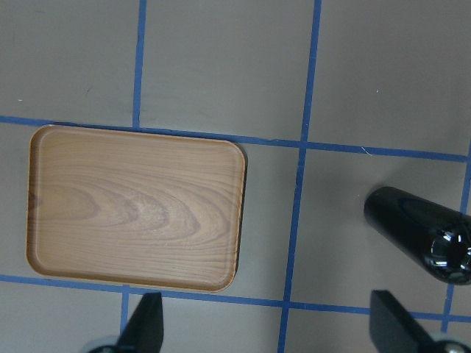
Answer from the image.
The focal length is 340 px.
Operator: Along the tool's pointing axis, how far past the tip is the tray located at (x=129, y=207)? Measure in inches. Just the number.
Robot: 13.4
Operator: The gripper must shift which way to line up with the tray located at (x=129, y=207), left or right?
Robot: left
